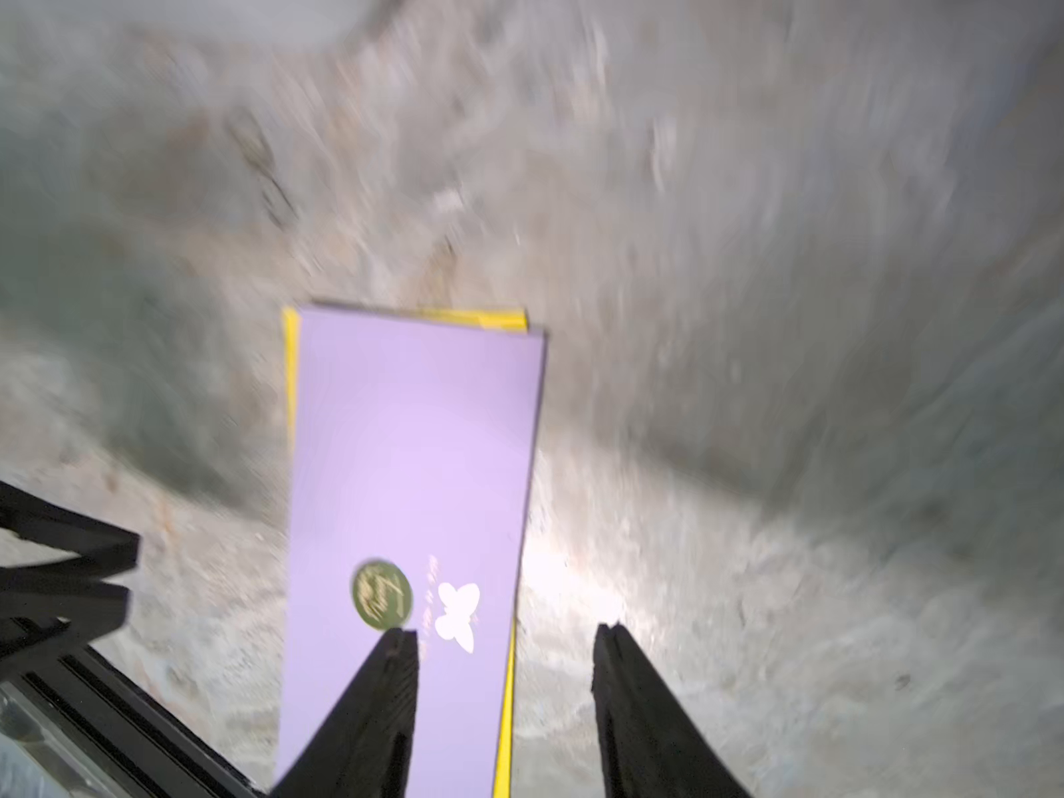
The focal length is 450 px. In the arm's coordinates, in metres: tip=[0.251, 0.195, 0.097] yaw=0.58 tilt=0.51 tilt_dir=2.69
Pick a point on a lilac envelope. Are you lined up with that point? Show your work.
Lilac envelope: pixel (415, 422)
Spot straight below the gripper: (560, 522)
Gap right in the image ≈ -0.062 m
Gap up in the image ≈ 0.036 m
Image right, in the arm's axes = (cos(yaw), sin(yaw)) = (cos(0.58), sin(0.58)) = (0.836, 0.548)
Image up, in the arm's axes = (-sin(yaw), cos(yaw)) = (-0.548, 0.836)
Move = gap right × image right + gap up × image up = -0.062 × (0.836, 0.548) + 0.036 × (-0.548, 0.836) = (-0.072, -0.004) m
New position = tip + move = (0.251, 0.195) + (-0.072, -0.004) = (0.179, 0.191) m
Distance to move = √((-0.072)² + (-0.004)²) = 0.072 m
Lined up (within 0.02 m)? 0.072 ≥ 0.02, so no
